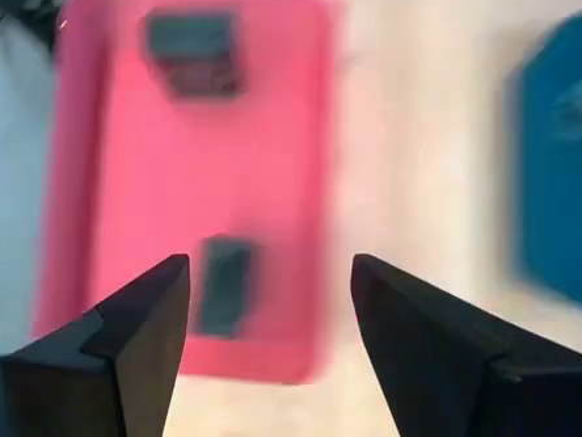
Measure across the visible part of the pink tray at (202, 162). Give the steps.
Physical size ≈ 19.9 cm
Edge pixels: (50, 164), (329, 187)
Apparent size = √((329 - 50)² + (187 - 164)²) = 280 px
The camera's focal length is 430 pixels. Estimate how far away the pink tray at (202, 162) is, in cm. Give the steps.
Distance from the camera = focal length × physical size / apparent size = 430 × 19.9 / 280 = 30.6 cm
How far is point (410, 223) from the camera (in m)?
0.314
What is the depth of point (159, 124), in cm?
33.2
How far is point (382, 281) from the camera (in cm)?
8.8
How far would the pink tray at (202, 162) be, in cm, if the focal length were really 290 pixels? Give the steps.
Distance from the camera = focal length × physical size / apparent size = 290 × 19.9 / 280 = 20.6 cm
